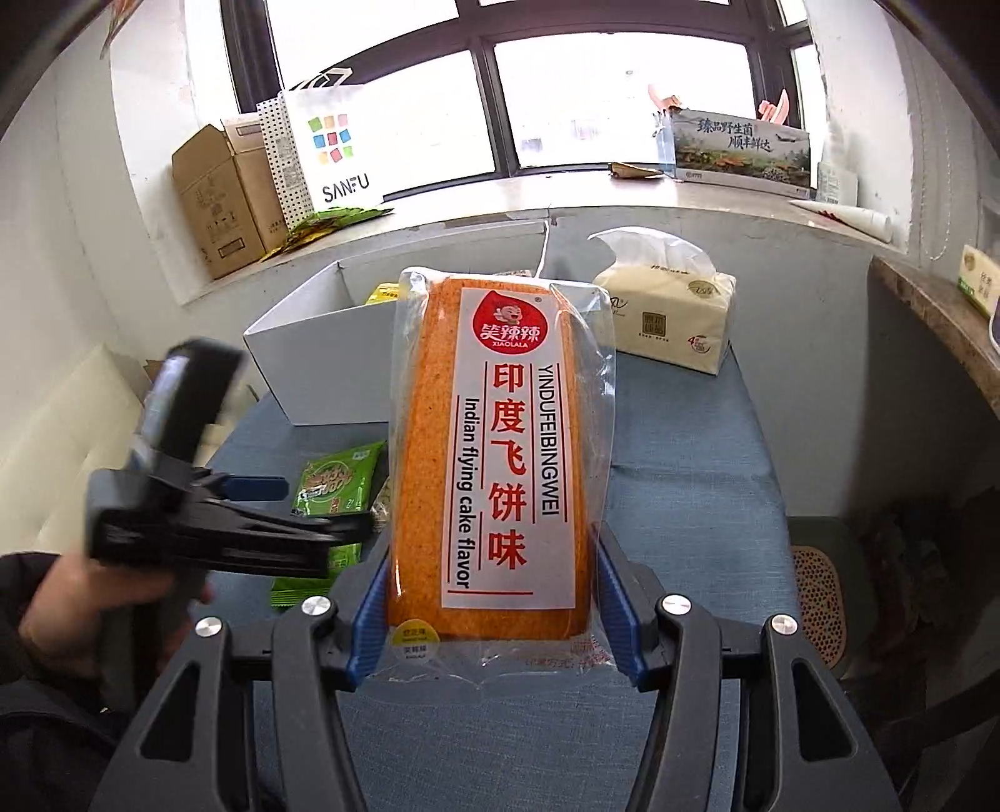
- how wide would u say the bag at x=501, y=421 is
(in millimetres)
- 62 millimetres.
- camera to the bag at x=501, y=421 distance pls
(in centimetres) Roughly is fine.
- 12 centimetres.
